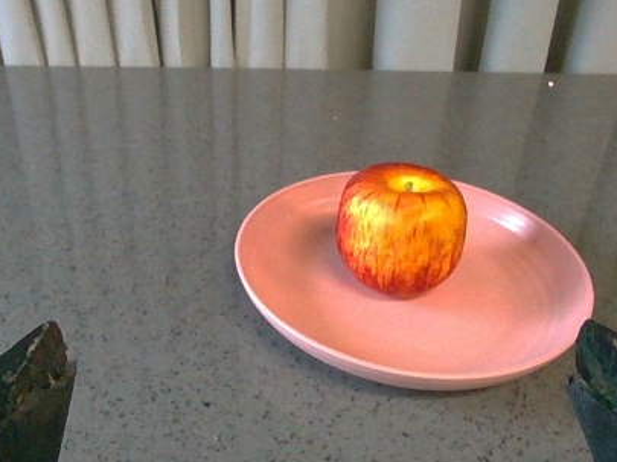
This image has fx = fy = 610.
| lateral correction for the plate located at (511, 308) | right |
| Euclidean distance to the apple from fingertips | 22 centimeters |
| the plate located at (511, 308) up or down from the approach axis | down |
